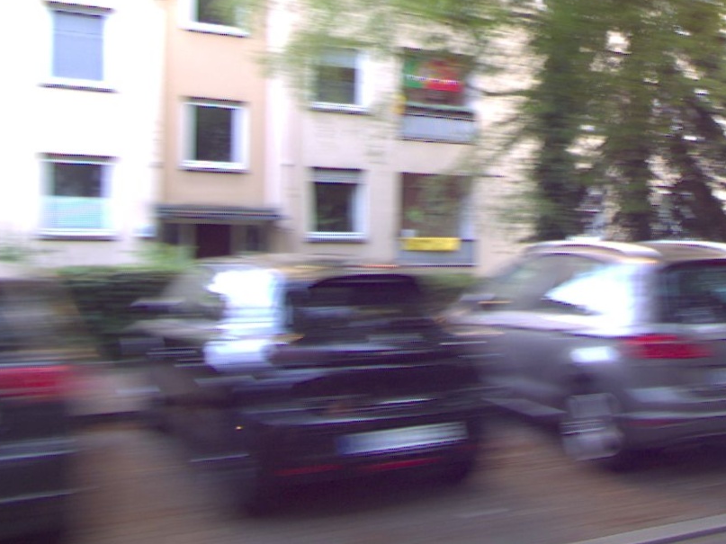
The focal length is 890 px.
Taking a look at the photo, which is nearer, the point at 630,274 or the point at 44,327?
the point at 44,327

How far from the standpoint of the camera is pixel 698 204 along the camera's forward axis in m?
16.1

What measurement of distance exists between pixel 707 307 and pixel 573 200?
11.4 m

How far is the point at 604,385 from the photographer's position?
5951mm

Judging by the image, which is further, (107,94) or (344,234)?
(344,234)

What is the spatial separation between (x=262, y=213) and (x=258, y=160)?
1101mm

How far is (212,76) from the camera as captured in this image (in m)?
19.2

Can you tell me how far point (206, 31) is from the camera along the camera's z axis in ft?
62.7

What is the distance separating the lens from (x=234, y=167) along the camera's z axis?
63.7 feet

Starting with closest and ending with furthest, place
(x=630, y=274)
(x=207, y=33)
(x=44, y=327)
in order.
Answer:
1. (x=44, y=327)
2. (x=630, y=274)
3. (x=207, y=33)

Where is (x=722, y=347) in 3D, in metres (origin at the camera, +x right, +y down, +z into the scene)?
(2.42, 0.50, 5.71)

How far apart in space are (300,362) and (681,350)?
2532 millimetres

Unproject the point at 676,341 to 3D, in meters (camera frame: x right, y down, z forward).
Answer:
(2.09, 0.45, 5.69)

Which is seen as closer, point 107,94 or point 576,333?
point 576,333

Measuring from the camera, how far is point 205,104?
2178 centimetres

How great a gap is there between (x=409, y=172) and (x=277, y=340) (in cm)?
1702

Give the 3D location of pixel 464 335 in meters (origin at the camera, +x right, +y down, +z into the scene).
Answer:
(0.65, 0.39, 5.59)

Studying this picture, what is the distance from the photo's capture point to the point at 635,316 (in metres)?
5.83

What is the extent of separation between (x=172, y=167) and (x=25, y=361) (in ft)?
49.7

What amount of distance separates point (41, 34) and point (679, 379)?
50.9 ft

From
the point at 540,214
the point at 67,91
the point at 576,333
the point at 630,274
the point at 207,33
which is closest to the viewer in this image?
the point at 630,274

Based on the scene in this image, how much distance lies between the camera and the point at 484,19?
771 cm

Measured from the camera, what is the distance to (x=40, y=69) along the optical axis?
58.8 feet
